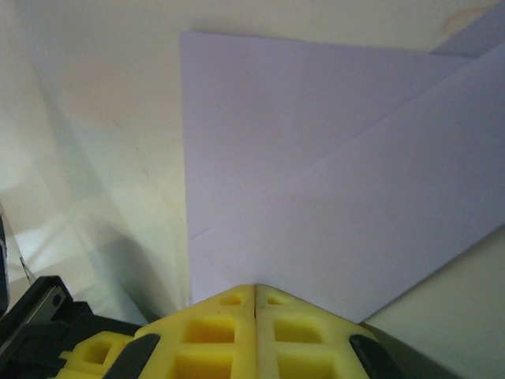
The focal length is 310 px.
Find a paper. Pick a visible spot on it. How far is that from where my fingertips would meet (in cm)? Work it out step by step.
Where the fingertips would meet: pixel (255, 300), depth ≈ 9.4 cm
Paper: pixel (349, 232), depth ≈ 6.6 cm
Forward = object depth − fingertip depth = 6.6 − 9.4 = -2.8 cm
Right of the fingertips ≈ 2.0 cm
Down from the fingertips ≈ -2.4 cm
Total distance = √(forward² + right² + down²) = √((-2.8)² + 2.0² + (-2.4)²) = 4.2 cm
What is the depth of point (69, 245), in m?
0.266
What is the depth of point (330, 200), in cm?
6.7
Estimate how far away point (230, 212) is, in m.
0.093
